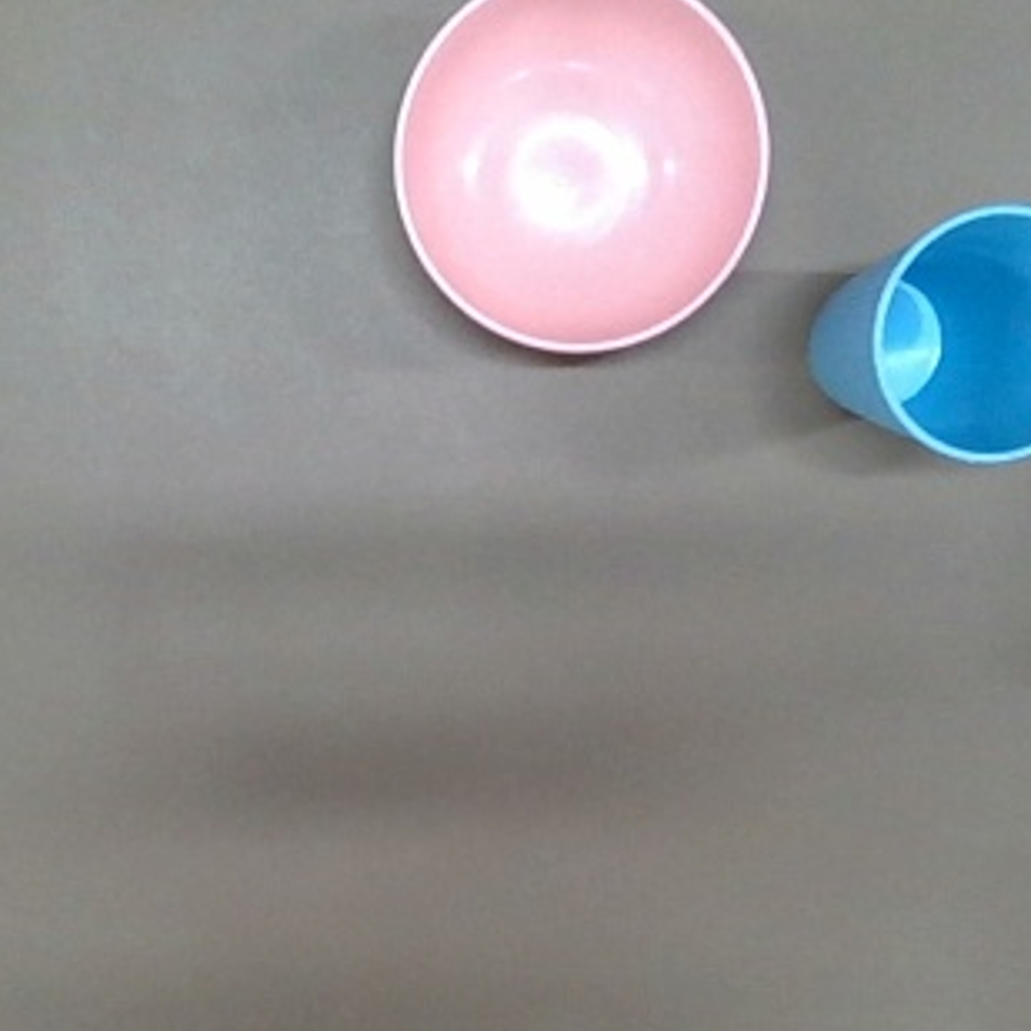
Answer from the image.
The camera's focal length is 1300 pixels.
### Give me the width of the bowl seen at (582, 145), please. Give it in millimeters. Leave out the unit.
134

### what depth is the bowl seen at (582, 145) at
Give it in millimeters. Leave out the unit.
496

